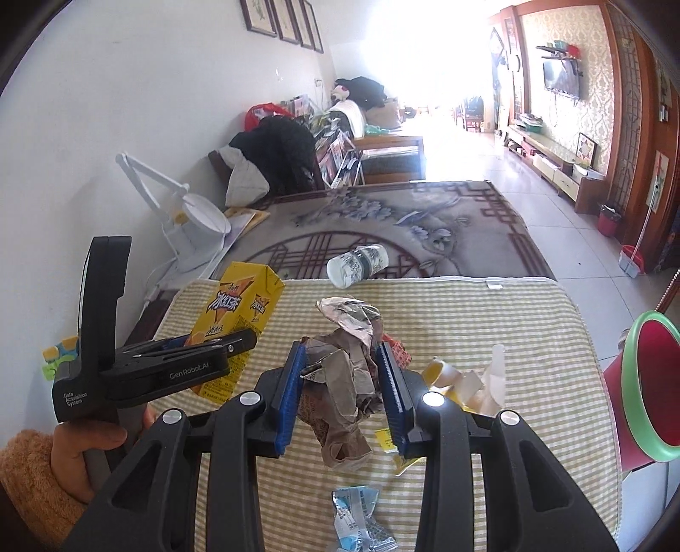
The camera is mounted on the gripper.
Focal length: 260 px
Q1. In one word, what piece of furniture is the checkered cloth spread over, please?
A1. Table

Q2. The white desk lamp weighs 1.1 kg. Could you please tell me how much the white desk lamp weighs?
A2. It weighs 1.1 kg.

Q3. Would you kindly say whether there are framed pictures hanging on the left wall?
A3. Yes, there are.

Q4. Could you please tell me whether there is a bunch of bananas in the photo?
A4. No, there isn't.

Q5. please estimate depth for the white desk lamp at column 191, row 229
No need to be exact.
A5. 22 in

